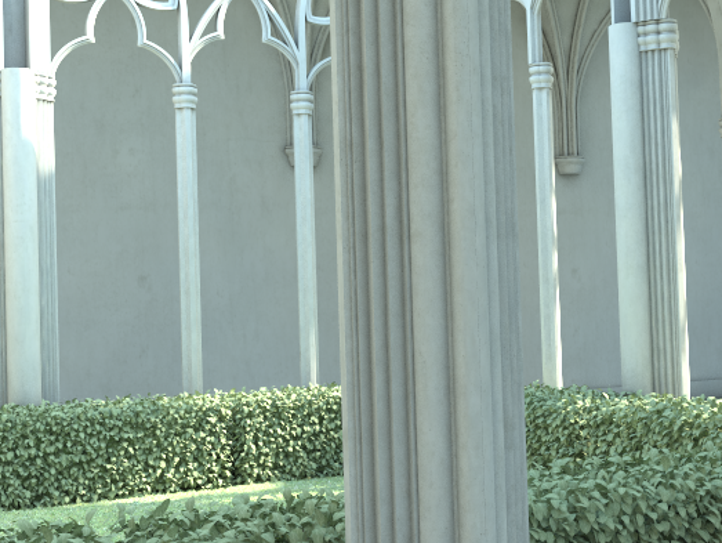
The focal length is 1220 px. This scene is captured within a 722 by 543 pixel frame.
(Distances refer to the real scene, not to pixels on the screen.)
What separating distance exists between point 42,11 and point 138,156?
187 inches

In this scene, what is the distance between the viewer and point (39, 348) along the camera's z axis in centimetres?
1182

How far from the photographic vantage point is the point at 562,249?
19572 millimetres

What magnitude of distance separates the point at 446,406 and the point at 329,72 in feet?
47.1

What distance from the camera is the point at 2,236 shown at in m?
11.8

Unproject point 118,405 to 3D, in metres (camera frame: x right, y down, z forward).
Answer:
(-2.21, 1.23, 11.49)

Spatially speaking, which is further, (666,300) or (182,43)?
(182,43)

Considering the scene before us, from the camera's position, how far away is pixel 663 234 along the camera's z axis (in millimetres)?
10164

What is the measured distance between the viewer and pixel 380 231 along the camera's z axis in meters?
4.15

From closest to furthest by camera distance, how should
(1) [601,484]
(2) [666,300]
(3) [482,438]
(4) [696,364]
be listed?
(3) [482,438] → (1) [601,484] → (2) [666,300] → (4) [696,364]

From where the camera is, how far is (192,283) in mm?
12652

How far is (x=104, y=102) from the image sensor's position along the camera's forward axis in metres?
16.6

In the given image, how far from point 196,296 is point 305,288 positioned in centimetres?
119

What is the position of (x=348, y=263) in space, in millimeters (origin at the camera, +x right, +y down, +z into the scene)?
(-40, -28, 4172)

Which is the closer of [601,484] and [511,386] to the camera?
[511,386]

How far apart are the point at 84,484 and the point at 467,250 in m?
7.99

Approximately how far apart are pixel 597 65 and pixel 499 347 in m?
16.6

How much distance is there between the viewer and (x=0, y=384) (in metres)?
11.8

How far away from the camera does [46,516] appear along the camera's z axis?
34.1 feet

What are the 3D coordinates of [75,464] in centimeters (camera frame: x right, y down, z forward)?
(-254, 173, 1124)

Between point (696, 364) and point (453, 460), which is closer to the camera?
point (453, 460)

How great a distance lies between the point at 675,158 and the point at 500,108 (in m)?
6.22

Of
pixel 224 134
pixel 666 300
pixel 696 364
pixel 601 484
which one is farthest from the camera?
pixel 696 364
